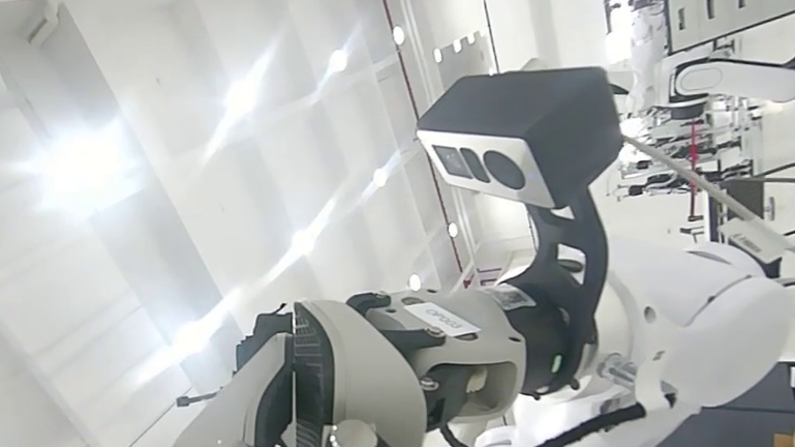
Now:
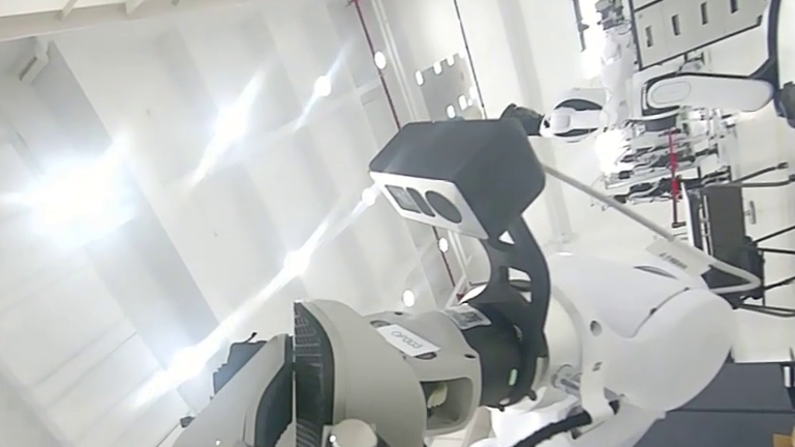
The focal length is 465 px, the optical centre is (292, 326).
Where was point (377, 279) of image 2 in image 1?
[384, 263]
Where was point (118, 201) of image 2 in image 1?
[126, 172]
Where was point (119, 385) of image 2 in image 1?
[122, 358]
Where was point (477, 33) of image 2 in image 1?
[500, 10]
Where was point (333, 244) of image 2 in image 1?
[341, 225]
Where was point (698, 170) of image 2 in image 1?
[718, 163]
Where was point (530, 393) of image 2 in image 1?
[572, 382]
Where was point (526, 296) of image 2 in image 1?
[577, 277]
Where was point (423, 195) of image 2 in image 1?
[480, 156]
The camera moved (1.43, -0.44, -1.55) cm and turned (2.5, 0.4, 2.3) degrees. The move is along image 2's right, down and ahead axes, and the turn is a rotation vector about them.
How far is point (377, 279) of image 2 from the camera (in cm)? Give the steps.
Same point in image 1: (384, 263)
Lens distortion: small
With the camera's turn undone = (384, 263) rotated by (-2.5, -0.4, -2.3) degrees = (378, 280)
Disparity in x = 378 - 377 = 1 px, too small to triangulate
Estimated depth ≈ 631.3 cm
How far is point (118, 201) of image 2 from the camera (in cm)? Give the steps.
Same point in image 1: (126, 172)
Lens distortion: small
With the camera's turn undone = (126, 172) rotated by (-2.5, -0.4, -2.3) degrees = (119, 201)
Disparity in x = 119 - 118 = 1 px, too small to triangulate
Estimated depth ≈ 353.2 cm
